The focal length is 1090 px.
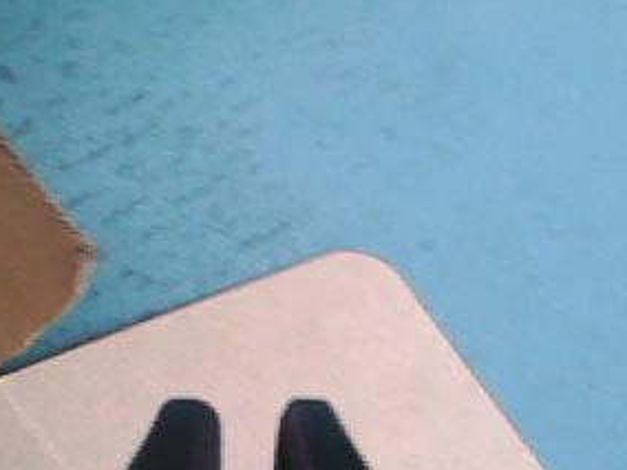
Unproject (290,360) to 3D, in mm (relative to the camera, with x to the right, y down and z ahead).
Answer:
(-6, 33, 287)

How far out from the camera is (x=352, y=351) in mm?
292

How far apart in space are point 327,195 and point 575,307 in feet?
0.257

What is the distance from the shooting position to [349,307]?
29.2 cm

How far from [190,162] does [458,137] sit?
75 millimetres

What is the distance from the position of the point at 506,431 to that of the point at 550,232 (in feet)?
0.184

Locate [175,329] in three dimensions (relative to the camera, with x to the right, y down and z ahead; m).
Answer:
(-0.035, 0.024, 0.278)

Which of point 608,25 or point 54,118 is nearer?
point 54,118

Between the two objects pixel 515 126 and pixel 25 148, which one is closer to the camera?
pixel 25 148

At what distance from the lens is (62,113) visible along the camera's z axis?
27.1cm

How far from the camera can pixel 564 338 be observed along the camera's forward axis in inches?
12.28

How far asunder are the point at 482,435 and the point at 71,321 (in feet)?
0.379

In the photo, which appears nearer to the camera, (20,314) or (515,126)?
(20,314)

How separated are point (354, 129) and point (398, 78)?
0.019 meters

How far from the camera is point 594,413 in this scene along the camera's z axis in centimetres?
31.4

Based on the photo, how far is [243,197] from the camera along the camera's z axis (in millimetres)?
285

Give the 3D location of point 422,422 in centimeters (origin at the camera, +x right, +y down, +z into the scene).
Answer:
(2.9, 5.0, 29.8)

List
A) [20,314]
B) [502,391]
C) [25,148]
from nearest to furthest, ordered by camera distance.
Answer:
1. [20,314]
2. [25,148]
3. [502,391]

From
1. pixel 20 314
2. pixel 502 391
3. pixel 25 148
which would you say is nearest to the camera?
pixel 20 314

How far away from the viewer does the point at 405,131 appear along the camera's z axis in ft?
0.980

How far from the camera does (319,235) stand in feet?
0.955

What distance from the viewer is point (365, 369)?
29.3cm
